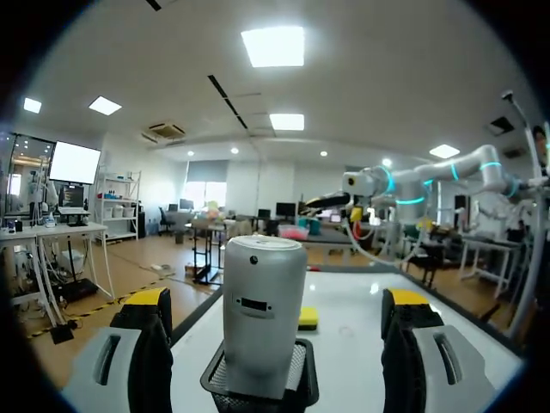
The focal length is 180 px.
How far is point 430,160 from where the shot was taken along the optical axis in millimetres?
3443

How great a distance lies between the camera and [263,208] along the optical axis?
16.428 feet

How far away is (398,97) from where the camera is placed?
175.7 cm

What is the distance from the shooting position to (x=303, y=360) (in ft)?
0.37

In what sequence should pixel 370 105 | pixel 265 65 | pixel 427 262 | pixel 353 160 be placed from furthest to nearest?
pixel 353 160 → pixel 370 105 → pixel 427 262 → pixel 265 65

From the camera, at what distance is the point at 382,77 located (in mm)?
1469

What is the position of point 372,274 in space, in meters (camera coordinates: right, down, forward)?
(0.362, 0.237, 0.612)

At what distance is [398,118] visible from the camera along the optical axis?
2262mm

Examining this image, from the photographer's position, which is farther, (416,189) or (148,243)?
(148,243)

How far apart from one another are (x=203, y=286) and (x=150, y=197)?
147.46 inches

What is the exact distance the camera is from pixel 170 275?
2.09 meters

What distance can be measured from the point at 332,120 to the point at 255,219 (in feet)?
10.20

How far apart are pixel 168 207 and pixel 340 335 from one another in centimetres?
583.8

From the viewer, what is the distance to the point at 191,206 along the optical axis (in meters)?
4.91

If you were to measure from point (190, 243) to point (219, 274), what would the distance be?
7.330 feet

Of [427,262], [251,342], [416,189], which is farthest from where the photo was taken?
[427,262]

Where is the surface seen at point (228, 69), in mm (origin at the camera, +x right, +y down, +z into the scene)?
(-618, -1742, 1639)

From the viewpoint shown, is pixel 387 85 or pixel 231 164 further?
pixel 231 164

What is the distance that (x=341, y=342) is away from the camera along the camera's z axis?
240 millimetres

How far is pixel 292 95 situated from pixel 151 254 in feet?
11.92

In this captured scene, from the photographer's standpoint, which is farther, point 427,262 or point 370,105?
point 370,105

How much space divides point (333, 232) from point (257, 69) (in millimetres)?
2274

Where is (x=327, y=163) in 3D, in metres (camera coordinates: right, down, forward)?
(1.402, -1.408, 4.991)
